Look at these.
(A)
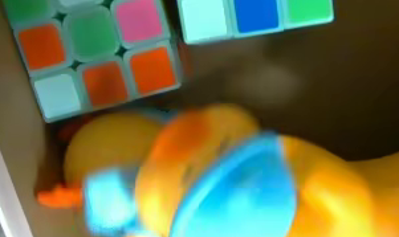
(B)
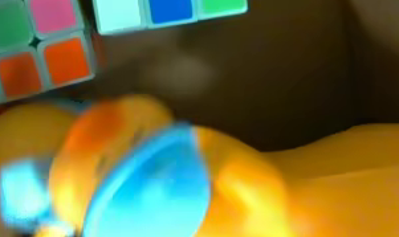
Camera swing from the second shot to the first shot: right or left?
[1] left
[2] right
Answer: 1
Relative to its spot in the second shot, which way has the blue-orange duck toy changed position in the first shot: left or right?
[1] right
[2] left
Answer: 1
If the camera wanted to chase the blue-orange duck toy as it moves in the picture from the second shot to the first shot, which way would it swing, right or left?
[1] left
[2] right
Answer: 2
